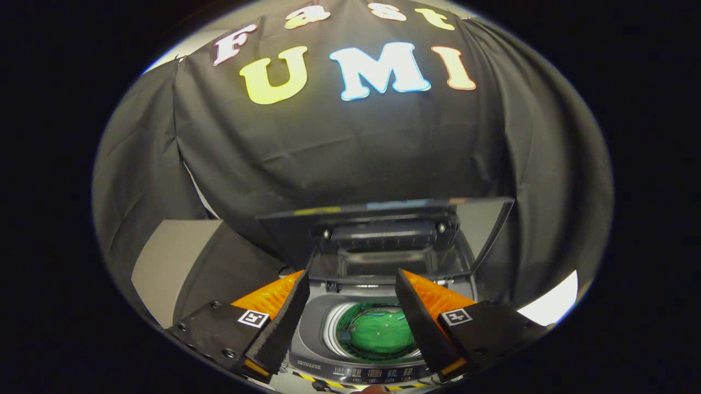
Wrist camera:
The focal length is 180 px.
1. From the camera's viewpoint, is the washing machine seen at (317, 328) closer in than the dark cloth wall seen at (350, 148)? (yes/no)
Yes.
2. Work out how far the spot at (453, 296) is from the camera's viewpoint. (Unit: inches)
Its depth is about 3.5 inches.
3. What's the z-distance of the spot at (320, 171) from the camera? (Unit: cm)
The camera is 75.8 centimetres from the spot at (320, 171).
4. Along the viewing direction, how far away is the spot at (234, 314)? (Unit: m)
The depth is 0.059 metres.
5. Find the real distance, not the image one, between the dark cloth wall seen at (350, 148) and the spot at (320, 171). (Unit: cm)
I get 17.4 centimetres.
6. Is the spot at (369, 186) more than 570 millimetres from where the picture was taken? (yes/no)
Yes.
